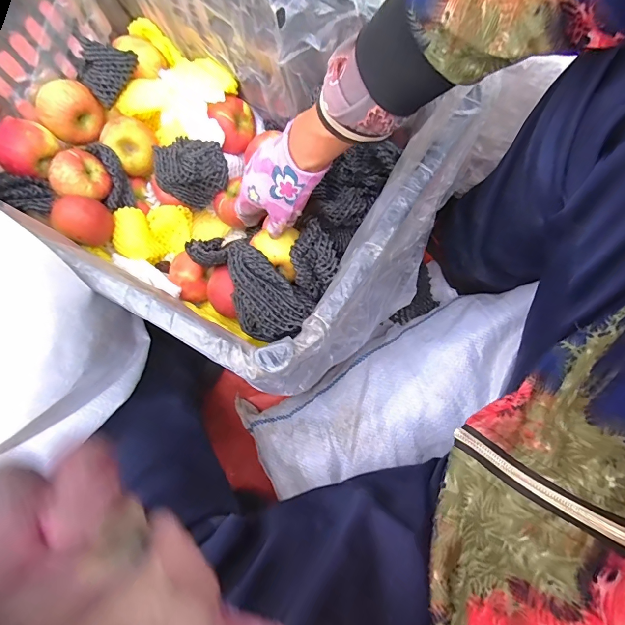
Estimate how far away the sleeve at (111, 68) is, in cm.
49.4
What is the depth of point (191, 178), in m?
0.486
